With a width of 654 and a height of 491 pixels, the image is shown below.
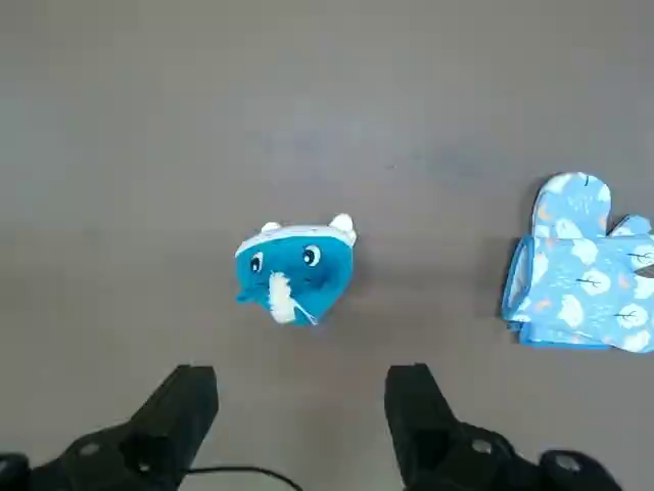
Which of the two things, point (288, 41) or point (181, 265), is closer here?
point (288, 41)

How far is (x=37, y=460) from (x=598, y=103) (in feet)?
3.446

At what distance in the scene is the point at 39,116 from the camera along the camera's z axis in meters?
0.579

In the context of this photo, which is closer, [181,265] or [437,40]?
[437,40]

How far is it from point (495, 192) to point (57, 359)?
29.05 inches

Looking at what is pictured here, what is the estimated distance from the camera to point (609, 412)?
631 millimetres

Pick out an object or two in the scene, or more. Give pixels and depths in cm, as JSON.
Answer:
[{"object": "worktop", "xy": [327, 101], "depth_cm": 57.0}]

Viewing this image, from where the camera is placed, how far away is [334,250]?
0.446 metres

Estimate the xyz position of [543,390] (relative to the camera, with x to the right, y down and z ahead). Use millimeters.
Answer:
(341, 225, 629)

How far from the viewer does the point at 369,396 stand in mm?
637

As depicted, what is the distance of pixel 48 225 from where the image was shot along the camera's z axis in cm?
60.4

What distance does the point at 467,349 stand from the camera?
2.039ft

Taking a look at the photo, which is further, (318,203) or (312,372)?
(312,372)

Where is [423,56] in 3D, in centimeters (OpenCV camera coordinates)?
(13.3, -27.5, 55.9)

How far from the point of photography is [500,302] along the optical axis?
23.98 inches

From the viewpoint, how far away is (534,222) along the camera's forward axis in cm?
57.3

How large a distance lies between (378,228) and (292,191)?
0.458ft

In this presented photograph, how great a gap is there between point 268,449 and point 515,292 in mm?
468
